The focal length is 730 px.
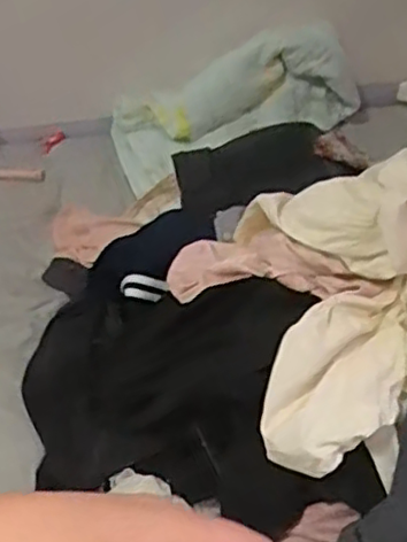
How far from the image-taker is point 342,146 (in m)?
1.065

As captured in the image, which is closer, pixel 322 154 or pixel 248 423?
pixel 248 423

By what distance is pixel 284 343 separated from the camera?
775 mm

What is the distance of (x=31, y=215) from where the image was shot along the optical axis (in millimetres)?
1370

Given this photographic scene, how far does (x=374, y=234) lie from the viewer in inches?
31.07

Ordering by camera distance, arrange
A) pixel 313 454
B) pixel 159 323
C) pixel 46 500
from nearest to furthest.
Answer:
pixel 46 500 < pixel 313 454 < pixel 159 323

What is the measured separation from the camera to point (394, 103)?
153.8cm

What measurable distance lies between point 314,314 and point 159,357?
0.626 feet

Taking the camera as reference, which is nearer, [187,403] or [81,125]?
[187,403]

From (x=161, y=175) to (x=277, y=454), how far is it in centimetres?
72.5

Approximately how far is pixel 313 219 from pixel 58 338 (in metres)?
0.467

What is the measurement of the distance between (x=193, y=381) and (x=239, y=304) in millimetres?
103

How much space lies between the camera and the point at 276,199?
0.867 metres

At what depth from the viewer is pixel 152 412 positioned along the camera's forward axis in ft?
2.900

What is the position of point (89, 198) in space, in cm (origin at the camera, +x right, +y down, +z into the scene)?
(-21.6, -13.6, 139.4)

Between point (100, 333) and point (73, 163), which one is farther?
point (73, 163)

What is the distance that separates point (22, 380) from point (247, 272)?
1.463 ft

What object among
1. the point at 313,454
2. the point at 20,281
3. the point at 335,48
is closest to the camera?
the point at 313,454

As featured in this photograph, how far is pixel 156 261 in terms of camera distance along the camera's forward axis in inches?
43.18

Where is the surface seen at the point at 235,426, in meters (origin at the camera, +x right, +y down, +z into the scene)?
(0.035, 0.171, 0.800)

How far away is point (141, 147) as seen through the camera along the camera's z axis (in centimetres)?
144.9

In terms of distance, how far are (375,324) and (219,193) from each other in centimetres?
39.3

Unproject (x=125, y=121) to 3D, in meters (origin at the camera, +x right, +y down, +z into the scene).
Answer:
(-0.148, -0.282, 1.415)
